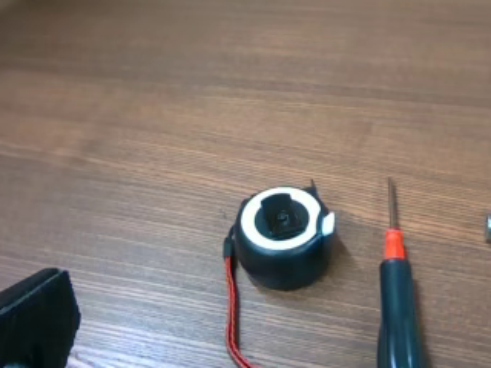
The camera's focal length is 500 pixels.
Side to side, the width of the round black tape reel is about 0.052m.
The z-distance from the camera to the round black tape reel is 0.272m.
